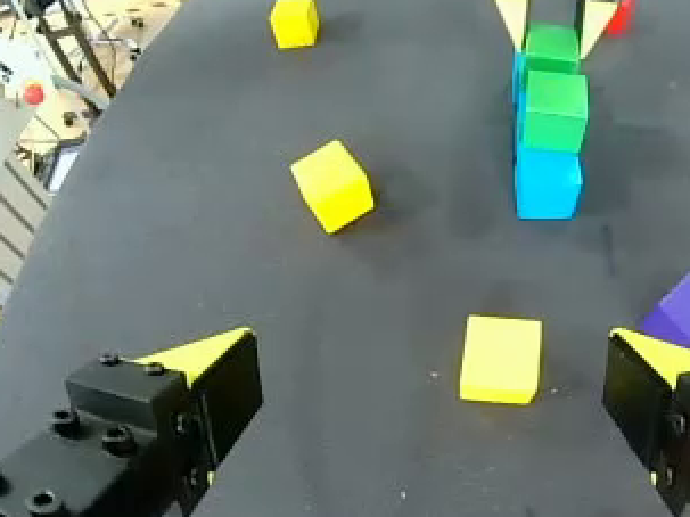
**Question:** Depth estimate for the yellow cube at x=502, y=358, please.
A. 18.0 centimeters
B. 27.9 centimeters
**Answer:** A. 18.0 centimeters

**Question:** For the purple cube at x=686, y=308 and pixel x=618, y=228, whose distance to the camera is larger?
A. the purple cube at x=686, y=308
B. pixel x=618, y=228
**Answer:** B. pixel x=618, y=228

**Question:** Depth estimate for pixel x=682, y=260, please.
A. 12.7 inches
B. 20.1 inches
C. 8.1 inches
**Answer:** C. 8.1 inches

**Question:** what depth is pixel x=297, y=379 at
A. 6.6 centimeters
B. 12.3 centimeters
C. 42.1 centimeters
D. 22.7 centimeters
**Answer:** D. 22.7 centimeters

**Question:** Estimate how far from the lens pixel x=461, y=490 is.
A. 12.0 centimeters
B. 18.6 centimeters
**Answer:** B. 18.6 centimeters

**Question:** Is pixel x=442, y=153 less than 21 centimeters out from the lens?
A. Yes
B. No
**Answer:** B. No

